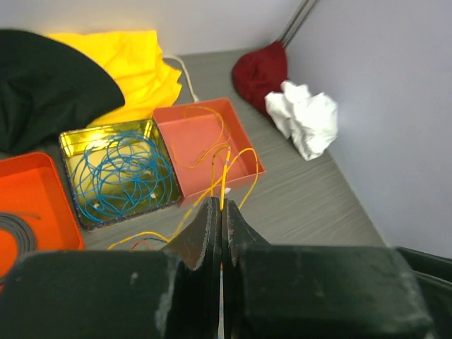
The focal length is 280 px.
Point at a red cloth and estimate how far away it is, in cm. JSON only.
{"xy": [259, 72], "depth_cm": 74.6}
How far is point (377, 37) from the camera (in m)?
0.625
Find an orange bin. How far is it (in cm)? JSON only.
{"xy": [32, 190], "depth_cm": 46.4}
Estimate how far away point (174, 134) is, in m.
0.610
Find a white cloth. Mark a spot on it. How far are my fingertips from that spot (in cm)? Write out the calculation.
Where the fingertips would meet: at (220, 205), depth ≈ 14.9 cm
White cloth: at (305, 116), depth ≈ 65.3 cm
Ahead = object depth − fingertip depth = 65.3 − 14.9 = 50.4 cm
Right of the fingertips ≈ 18.9 cm
Down from the fingertips ≈ -14.6 cm
Total distance = √(ahead² + right² + down²) = √(50.4² + 18.9² + (-14.6)²) = 55.8 cm
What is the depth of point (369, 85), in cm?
67.0
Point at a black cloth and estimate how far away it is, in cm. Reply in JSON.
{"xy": [55, 90], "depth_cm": 49.2}
